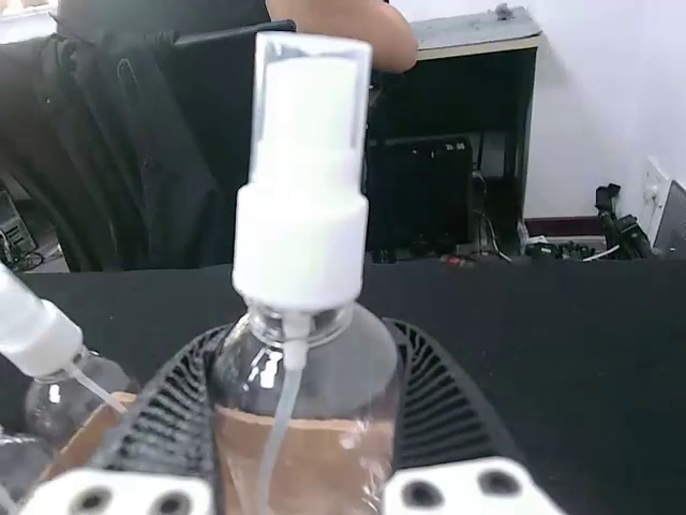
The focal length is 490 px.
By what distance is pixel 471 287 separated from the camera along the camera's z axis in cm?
33.9

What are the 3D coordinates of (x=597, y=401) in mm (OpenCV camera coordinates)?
(134, 77, 250)

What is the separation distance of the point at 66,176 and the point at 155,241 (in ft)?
0.455

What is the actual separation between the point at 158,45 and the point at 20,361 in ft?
1.523

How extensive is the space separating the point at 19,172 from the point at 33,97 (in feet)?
0.325

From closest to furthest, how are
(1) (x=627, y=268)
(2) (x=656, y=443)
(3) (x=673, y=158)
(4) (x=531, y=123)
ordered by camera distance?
(2) (x=656, y=443), (1) (x=627, y=268), (3) (x=673, y=158), (4) (x=531, y=123)

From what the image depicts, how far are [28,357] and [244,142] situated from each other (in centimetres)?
48.7

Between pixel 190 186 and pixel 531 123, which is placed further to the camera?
pixel 531 123

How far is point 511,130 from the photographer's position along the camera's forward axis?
140.8 cm

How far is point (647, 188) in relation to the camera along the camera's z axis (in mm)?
1120

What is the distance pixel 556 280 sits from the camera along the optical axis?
1.087ft

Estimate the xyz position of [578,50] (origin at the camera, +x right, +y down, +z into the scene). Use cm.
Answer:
(61.7, -51.1, 124.5)

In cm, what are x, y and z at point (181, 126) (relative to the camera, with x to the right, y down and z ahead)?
(-18.4, -14.9, 57.8)

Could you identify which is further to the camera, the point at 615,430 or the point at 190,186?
the point at 190,186

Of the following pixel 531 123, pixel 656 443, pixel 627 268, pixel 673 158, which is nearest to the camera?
pixel 656 443

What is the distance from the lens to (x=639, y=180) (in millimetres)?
1166

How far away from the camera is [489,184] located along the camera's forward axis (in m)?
1.514

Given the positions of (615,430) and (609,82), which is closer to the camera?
(615,430)

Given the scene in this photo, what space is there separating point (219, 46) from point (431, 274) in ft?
1.256

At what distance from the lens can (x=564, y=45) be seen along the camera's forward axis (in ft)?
4.102

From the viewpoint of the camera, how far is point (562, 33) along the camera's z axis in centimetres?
123.8

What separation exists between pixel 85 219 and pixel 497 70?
1.114 metres

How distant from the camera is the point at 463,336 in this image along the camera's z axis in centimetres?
30.1
